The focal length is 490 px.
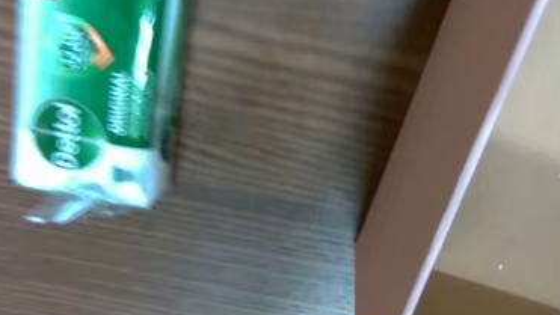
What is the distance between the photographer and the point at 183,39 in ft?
0.677

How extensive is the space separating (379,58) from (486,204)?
8.0 cm

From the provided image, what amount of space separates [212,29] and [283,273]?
11.2cm

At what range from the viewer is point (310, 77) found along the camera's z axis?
204 millimetres

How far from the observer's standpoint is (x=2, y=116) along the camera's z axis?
9.09 inches

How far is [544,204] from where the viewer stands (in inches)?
7.94

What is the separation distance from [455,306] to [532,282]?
4.5cm

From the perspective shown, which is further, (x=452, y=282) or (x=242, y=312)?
(x=242, y=312)

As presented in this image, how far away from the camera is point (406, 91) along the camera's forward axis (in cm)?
19.9

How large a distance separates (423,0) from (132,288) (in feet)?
0.609

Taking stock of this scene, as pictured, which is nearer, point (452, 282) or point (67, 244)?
point (452, 282)

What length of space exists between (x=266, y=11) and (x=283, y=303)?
133mm

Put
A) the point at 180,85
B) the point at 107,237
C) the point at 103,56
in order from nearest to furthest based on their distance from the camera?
1. the point at 103,56
2. the point at 180,85
3. the point at 107,237

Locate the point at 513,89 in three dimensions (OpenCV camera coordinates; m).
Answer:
(0.097, -0.028, 0.191)

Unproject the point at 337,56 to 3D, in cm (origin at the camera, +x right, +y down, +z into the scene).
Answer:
(2.4, -4.1, 20.0)

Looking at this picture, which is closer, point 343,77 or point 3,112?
point 343,77

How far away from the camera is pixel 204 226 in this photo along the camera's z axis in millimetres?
230

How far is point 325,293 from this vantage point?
9.06 inches

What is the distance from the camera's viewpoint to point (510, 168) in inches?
7.86

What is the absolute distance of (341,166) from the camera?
0.696 feet

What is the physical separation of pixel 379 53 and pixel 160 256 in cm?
13.6

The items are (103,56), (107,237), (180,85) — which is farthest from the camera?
(107,237)

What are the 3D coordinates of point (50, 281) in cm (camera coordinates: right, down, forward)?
(-10.7, 5.9, 25.1)
